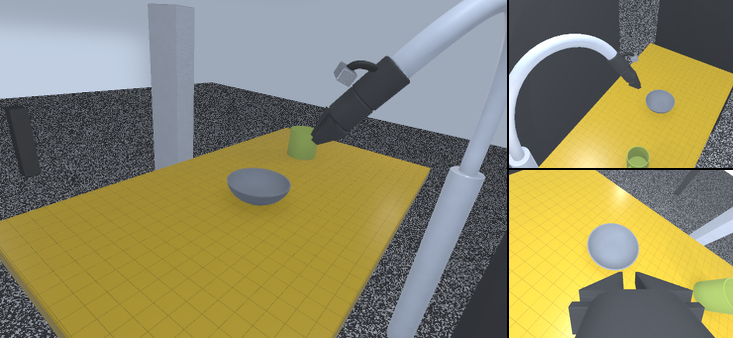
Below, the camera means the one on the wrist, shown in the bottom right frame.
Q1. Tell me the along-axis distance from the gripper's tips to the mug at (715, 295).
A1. 101 millimetres

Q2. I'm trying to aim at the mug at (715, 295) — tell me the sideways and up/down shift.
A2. right by 232 millimetres and down by 102 millimetres

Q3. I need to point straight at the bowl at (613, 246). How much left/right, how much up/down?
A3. left by 35 millimetres and up by 10 millimetres

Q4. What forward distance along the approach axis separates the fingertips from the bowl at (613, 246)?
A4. 179 millimetres

